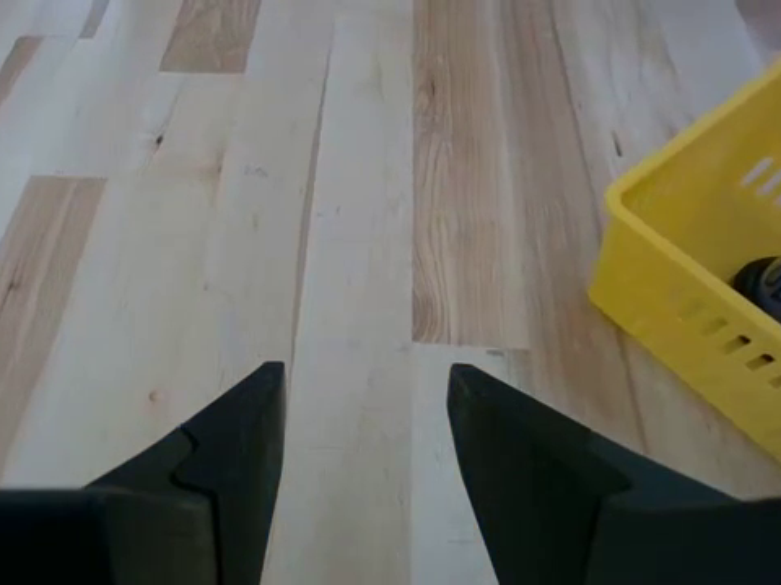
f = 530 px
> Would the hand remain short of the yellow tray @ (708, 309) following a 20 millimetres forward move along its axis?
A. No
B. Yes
B. Yes
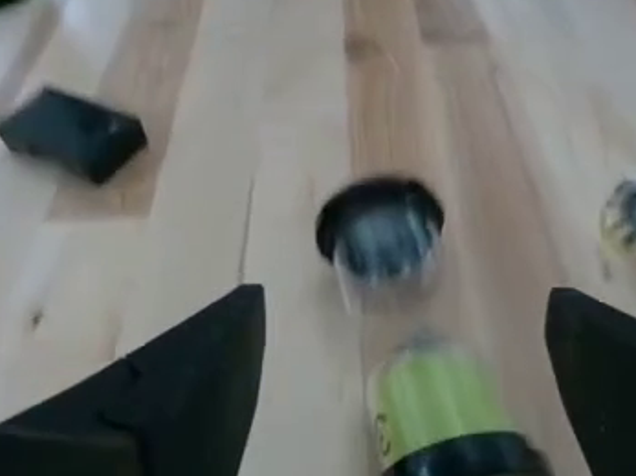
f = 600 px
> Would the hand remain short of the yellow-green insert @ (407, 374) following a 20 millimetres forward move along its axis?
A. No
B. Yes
B. Yes
